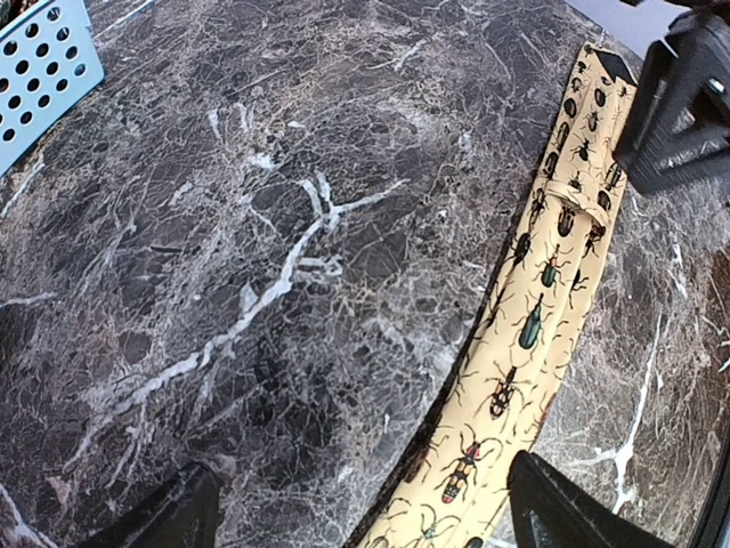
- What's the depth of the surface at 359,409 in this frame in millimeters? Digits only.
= 168
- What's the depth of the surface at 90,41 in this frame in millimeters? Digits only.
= 170
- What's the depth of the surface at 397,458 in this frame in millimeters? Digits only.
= 163
